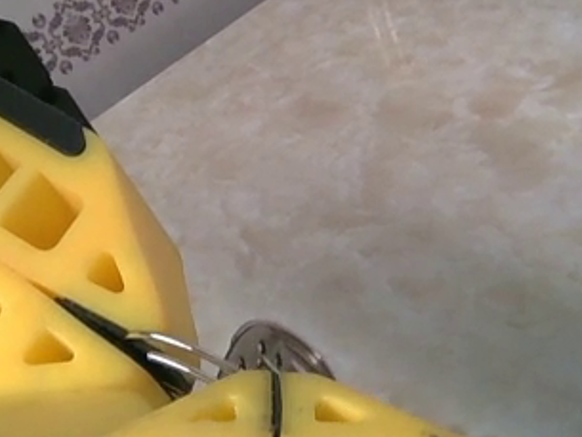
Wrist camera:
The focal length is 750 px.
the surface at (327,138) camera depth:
0.593 meters
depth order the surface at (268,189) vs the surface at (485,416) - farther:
the surface at (268,189)
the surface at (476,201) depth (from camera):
0.490 meters
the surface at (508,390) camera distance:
0.390 meters
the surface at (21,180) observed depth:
0.115 meters
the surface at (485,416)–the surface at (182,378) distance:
0.306 meters
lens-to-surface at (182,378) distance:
0.108 meters
